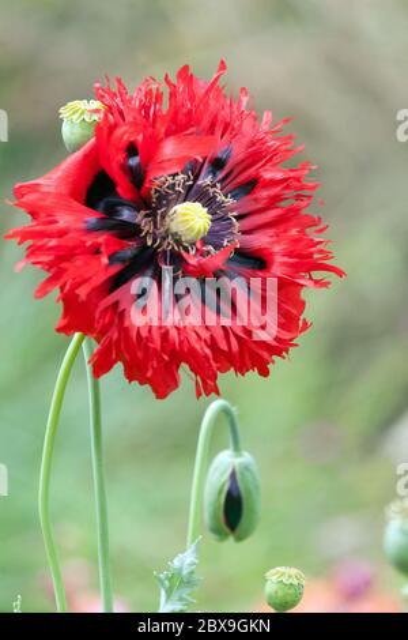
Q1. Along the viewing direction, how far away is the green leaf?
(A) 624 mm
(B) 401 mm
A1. (A)

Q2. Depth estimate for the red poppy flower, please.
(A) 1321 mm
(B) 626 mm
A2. (B)

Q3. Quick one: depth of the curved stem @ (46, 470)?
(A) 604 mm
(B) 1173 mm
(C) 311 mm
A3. (A)

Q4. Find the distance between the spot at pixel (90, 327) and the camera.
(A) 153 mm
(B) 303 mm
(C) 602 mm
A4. (C)

